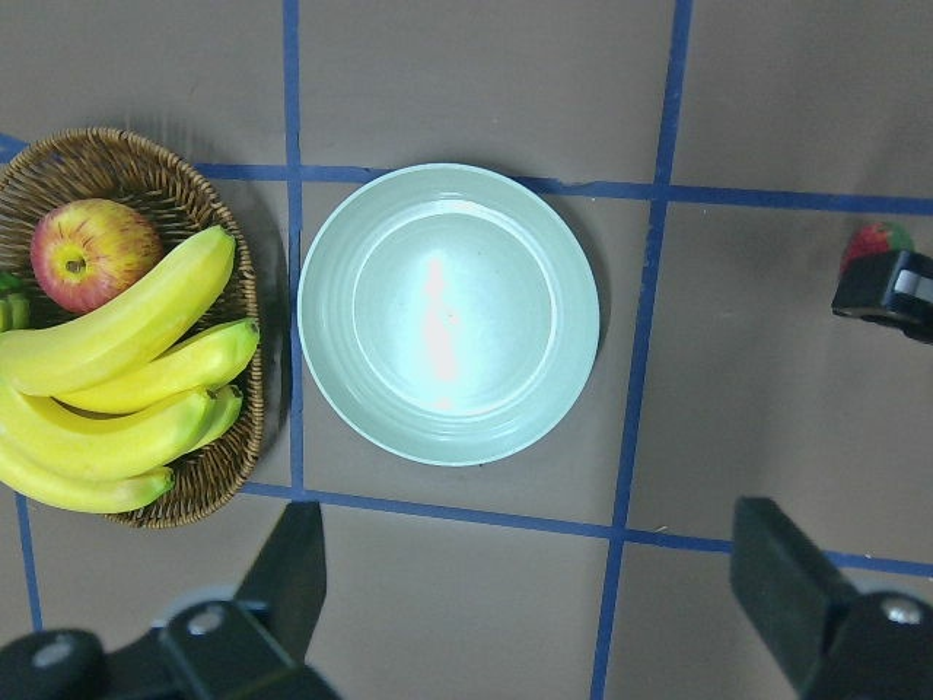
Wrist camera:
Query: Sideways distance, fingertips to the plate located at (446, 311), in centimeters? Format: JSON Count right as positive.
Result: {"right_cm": -3.8}
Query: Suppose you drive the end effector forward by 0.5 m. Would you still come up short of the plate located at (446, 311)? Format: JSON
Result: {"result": false}
